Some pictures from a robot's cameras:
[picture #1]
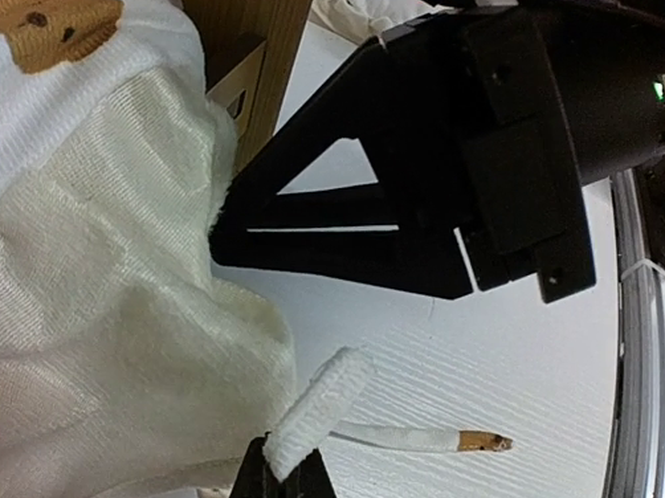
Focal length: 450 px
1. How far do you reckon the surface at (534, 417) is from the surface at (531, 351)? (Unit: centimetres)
4.0 cm
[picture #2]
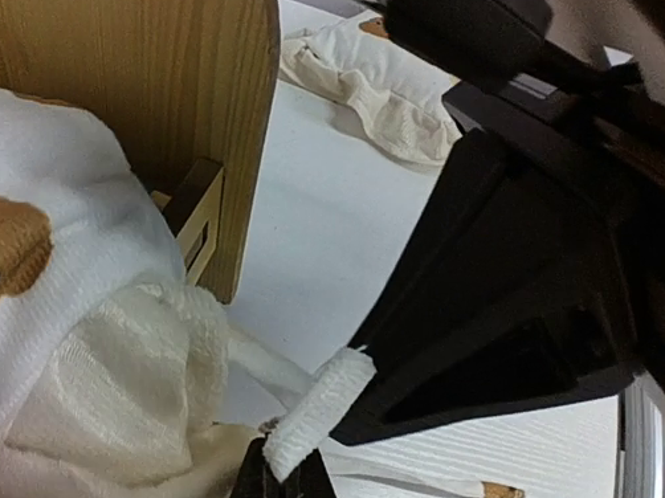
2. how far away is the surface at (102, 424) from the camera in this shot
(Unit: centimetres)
7.8 cm
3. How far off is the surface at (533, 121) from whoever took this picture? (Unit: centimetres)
8.8 cm
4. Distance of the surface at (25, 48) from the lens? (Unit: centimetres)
12.8 cm
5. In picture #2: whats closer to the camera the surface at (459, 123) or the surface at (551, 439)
the surface at (459, 123)
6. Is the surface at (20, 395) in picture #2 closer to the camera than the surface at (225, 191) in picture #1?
yes
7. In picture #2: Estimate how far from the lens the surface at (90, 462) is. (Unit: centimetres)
7.5 cm
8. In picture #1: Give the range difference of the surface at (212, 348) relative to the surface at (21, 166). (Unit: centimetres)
2.1 cm
